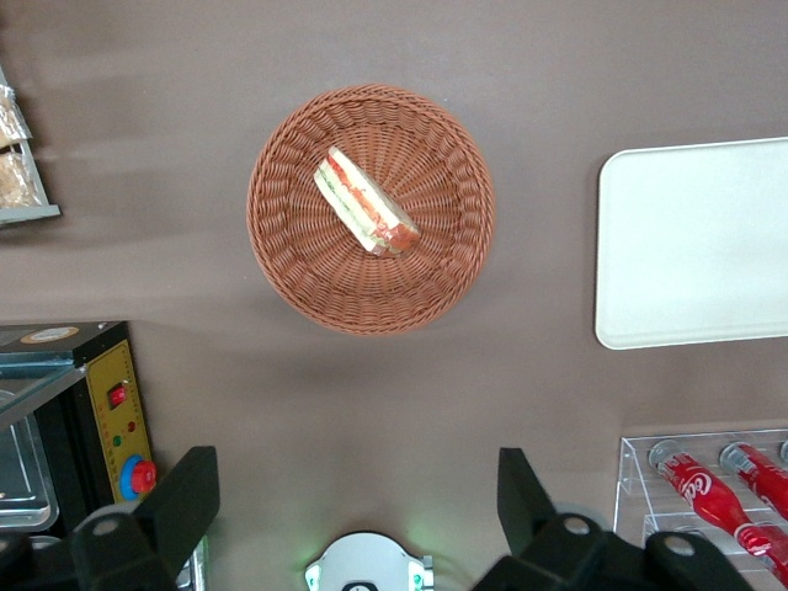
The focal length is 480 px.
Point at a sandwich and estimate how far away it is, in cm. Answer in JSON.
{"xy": [366, 203], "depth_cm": 50.8}
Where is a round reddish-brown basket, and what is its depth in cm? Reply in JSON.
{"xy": [431, 278], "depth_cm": 61.9}
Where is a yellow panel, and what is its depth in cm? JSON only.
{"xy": [110, 405], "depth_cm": 60.1}
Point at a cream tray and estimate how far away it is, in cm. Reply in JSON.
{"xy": [696, 248], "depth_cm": 63.1}
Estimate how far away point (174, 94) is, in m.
0.578
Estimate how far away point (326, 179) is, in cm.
55.8
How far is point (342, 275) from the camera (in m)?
0.625
